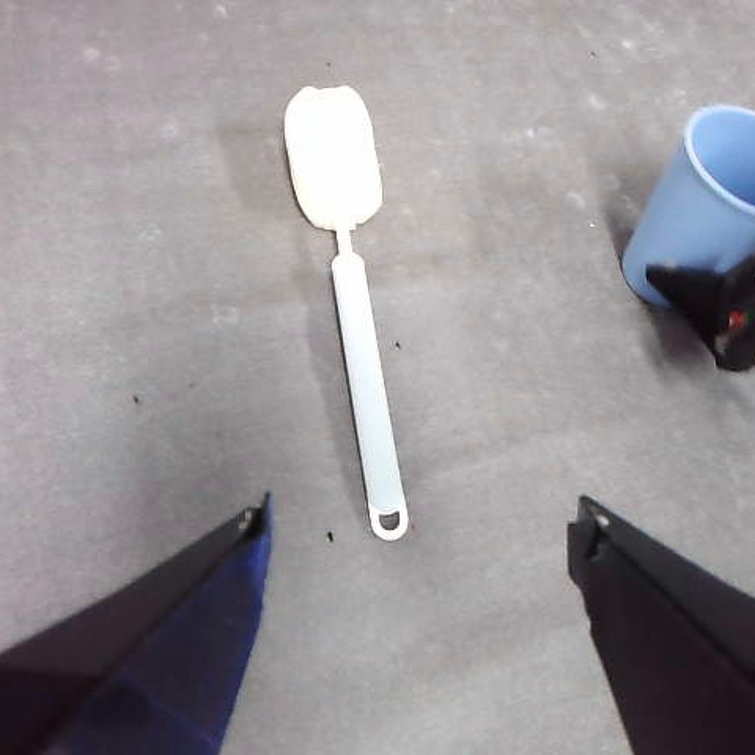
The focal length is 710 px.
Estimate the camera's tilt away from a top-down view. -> 30°
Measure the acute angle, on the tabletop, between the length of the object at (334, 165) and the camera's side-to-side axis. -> 75°
